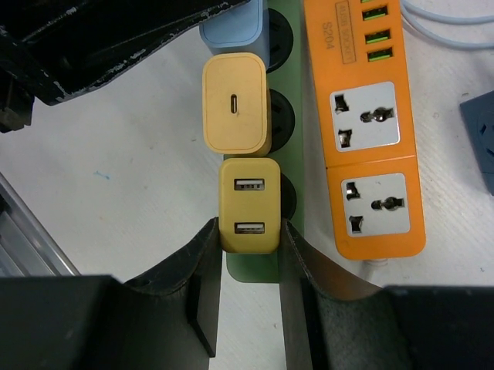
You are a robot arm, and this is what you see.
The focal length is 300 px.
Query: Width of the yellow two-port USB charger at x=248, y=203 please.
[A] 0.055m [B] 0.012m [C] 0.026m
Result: C
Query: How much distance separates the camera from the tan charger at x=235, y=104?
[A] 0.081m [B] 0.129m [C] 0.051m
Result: B
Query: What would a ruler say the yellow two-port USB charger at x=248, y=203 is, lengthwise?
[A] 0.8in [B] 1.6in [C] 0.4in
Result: B
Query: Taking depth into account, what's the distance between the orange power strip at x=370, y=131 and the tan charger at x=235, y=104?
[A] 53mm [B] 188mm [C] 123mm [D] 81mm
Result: D
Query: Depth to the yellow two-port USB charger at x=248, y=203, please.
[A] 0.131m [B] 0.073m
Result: A
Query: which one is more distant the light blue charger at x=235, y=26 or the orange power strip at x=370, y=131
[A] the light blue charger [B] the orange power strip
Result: B
